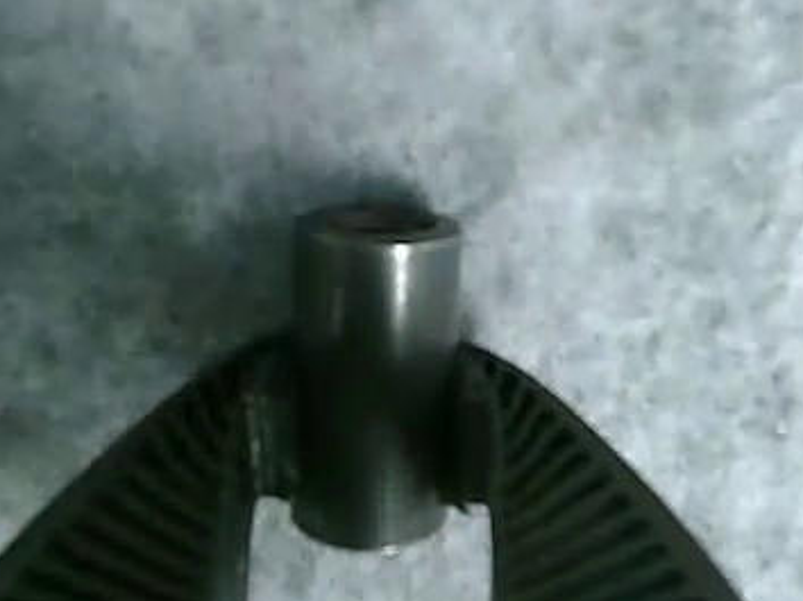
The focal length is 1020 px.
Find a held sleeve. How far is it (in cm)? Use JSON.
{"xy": [379, 282], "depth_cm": 10.1}
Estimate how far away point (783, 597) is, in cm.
12.4
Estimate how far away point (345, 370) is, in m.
0.105
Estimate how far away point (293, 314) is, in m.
0.109
